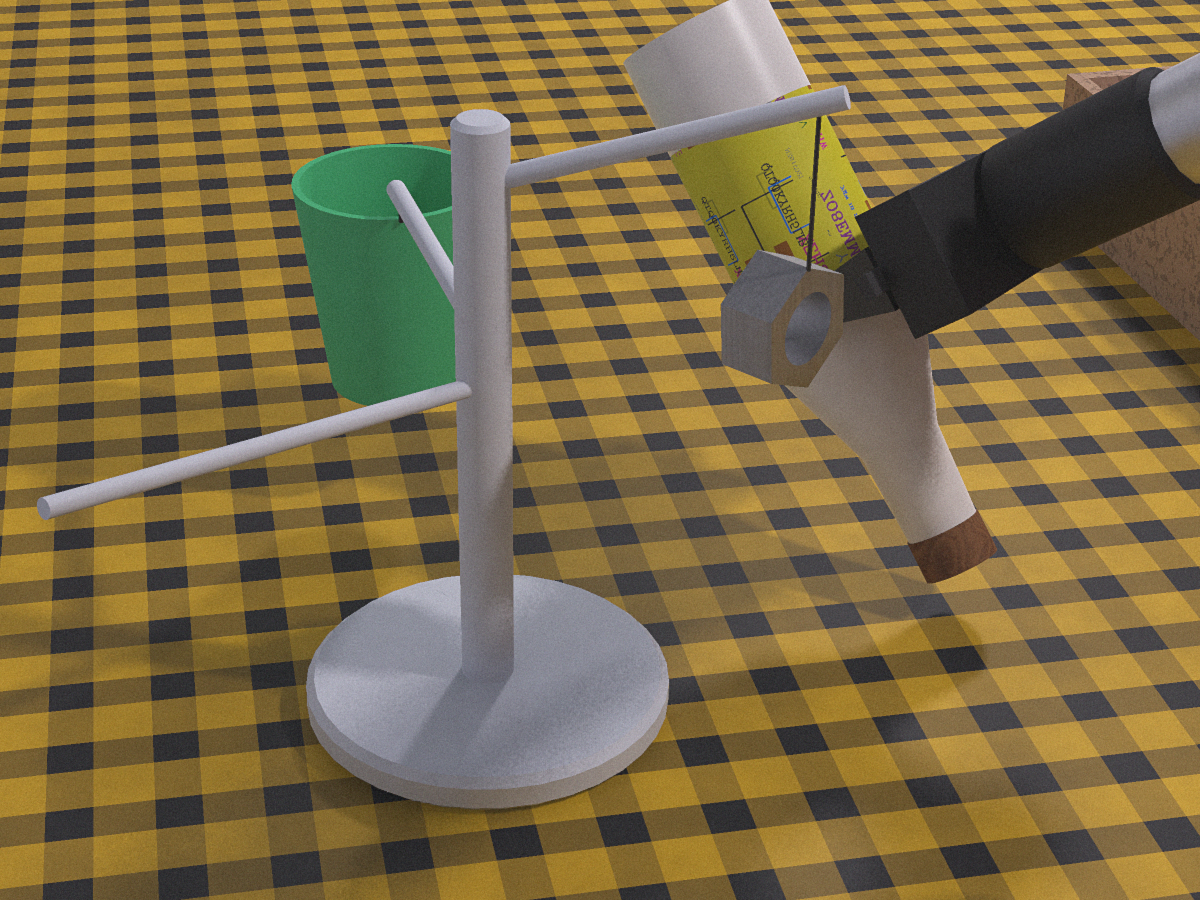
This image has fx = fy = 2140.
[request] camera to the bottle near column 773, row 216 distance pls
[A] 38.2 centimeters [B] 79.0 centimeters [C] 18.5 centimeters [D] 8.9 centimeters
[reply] B
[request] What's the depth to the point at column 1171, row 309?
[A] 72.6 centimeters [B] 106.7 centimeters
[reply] B
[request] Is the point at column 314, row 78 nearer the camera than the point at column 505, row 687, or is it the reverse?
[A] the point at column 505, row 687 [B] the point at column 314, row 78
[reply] A
